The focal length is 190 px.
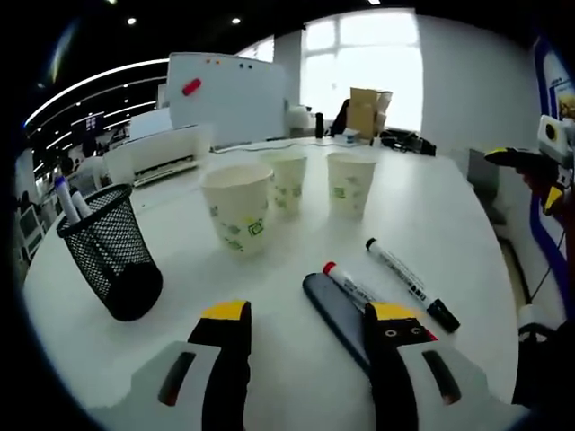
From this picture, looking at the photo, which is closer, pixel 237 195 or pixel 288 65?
pixel 237 195

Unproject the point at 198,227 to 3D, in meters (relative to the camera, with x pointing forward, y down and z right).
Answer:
(0.236, 0.016, -0.148)

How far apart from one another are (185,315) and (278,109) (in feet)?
4.709

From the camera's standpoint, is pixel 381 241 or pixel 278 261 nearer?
pixel 278 261

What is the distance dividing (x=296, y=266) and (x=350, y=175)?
12.9cm

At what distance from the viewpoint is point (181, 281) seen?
5.86 inches

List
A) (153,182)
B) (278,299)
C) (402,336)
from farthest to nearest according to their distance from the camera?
1. (153,182)
2. (278,299)
3. (402,336)

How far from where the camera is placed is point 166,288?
0.450 feet

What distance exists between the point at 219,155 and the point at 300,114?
170.1 cm

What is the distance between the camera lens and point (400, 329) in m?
0.070

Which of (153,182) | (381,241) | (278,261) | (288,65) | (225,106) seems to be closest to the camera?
(278,261)

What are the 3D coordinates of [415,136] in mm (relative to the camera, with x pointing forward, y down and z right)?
(1145, -591, 834)

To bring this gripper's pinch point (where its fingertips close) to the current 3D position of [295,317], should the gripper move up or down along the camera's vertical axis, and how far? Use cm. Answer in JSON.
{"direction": "down", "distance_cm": 2.6}

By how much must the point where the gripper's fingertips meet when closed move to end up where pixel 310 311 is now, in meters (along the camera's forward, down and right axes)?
(0.009, 0.023, 0.008)

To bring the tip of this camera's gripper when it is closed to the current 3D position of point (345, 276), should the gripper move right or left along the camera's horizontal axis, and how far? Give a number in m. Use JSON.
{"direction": "right", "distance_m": 0.038}

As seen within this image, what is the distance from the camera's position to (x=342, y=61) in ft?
6.189

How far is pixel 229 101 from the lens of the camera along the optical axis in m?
0.927

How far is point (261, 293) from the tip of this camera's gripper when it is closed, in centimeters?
4.3

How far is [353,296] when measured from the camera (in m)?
0.136

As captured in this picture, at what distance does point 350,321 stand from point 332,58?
294.6cm

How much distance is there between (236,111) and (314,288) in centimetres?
119.0

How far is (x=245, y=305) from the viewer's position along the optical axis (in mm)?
96

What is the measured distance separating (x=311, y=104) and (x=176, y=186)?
2703mm

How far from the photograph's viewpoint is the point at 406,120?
1750mm

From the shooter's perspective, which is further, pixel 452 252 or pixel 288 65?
pixel 288 65

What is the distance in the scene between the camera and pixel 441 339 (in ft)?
0.307

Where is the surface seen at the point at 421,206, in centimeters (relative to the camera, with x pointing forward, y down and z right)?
(31.3, -1.9, 22.7)
